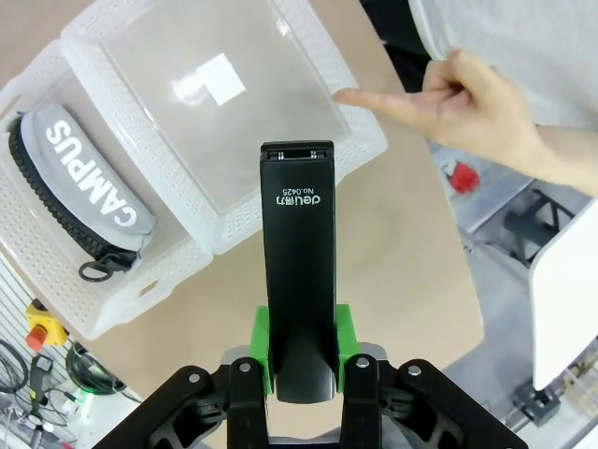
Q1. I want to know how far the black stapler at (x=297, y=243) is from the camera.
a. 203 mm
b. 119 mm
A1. b

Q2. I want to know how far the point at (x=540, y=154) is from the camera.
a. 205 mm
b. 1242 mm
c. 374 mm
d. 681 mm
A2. a

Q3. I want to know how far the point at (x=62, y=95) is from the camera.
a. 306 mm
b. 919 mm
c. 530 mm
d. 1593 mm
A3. a

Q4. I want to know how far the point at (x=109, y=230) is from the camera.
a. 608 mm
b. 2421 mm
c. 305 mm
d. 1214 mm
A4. c

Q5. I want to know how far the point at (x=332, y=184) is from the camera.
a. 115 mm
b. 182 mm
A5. a

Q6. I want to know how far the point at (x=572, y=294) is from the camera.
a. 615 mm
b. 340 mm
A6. a

